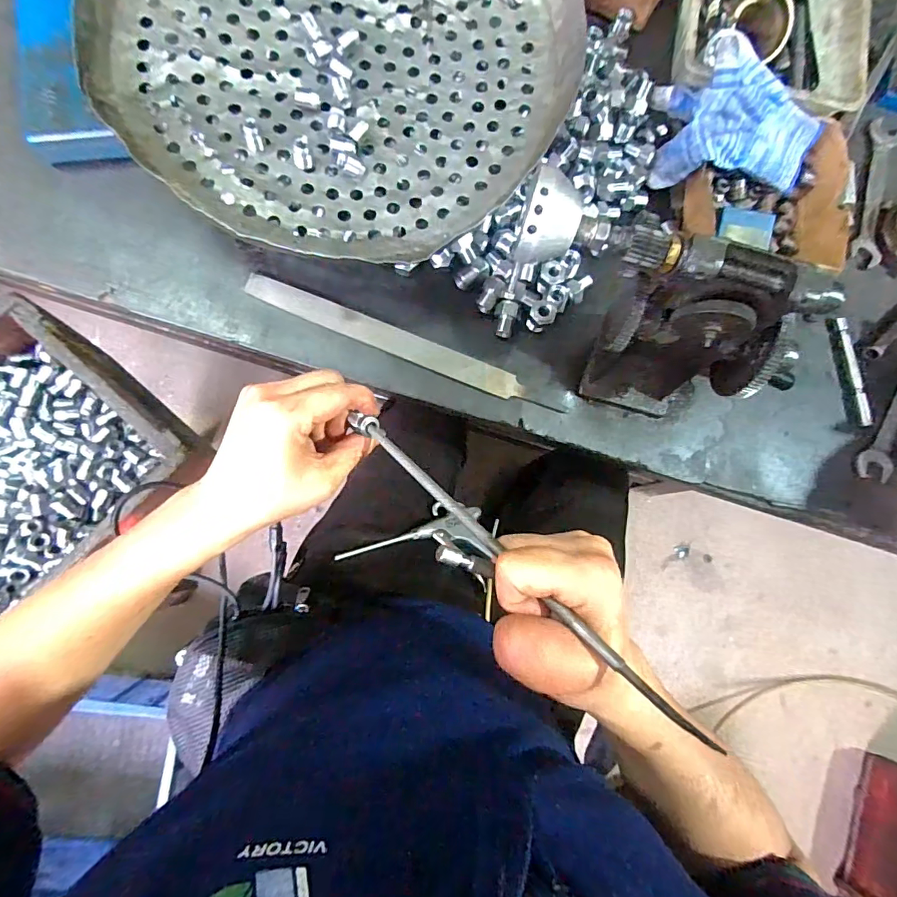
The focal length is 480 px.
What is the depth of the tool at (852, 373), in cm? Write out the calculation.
Edge pixels: (835, 317), (862, 429)
Physical size parallel to the image plane ≈ 11.1 cm
Size in pixels = √((862 - 835)² + (429 - 317)²) = 115 px
Distance from the camera = focal length × physical size / size in pixels = 480 × 11.1 / 115 = 46.3 cm
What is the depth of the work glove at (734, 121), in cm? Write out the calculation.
Edge pixels: (653, 106), (801, 108)
Physical size parallel to the image plane ≈ 13.6 cm
Size in pixels = √((801 - 653)² + (108 - 106)²) = 148 px
Distance from the camera = focal length × physical size / size in pixels = 480 × 13.6 / 148 = 44.1 cm
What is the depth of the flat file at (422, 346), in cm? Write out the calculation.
Edge pixels: (246, 281), (565, 409)
Physical size parallel to the image plane ≈ 30.7 cm
Size in pixels = √((565 - 246)² + (409 - 281)²) = 344 px
Distance from the camera = focal length × physical size / size in pixels = 480 × 30.7 / 344 = 42.8 cm
